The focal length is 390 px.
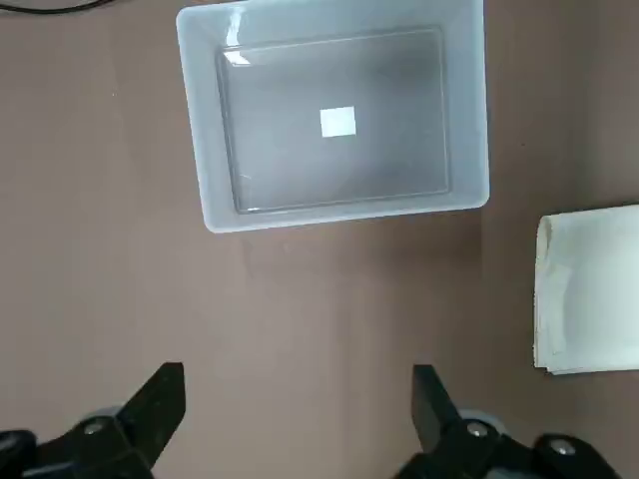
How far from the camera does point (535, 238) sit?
540 millimetres

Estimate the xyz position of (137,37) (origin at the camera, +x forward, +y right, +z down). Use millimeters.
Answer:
(508, -243, -275)

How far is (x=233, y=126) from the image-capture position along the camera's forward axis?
52.6 cm

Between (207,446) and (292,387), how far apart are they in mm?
168

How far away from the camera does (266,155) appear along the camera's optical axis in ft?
1.75

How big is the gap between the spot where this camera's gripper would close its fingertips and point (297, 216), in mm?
345

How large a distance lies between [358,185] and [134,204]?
31.6 cm

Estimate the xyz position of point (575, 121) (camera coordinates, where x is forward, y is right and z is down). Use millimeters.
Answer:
(514, 341, -166)

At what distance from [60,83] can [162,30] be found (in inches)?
6.18

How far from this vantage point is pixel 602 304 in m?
0.54

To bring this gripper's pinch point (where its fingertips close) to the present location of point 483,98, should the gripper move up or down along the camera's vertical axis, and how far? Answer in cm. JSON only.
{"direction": "up", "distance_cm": 21.1}

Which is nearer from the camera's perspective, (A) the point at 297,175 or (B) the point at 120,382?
(A) the point at 297,175

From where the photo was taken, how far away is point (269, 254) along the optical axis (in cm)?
55.0

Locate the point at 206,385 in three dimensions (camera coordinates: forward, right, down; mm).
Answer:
(583, -174, 213)

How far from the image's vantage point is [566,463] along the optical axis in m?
0.08

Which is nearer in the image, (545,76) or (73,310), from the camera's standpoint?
(545,76)

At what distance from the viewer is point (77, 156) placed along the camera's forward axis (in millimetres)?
533

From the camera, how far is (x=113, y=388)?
587 millimetres

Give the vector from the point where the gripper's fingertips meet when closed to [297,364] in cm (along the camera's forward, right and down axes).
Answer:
(41.9, -2.8, 12.7)

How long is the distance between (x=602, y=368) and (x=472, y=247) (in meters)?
0.26

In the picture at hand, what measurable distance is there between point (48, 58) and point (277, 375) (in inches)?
21.27

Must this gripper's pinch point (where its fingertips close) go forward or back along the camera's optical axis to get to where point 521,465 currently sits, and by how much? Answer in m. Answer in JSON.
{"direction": "back", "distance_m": 0.065}

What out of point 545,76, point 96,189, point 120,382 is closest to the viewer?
point 545,76

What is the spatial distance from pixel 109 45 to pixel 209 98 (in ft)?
0.56

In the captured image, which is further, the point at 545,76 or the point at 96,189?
the point at 96,189

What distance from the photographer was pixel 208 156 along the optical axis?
454 millimetres

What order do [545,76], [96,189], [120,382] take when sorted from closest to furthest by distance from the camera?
1. [545,76]
2. [96,189]
3. [120,382]
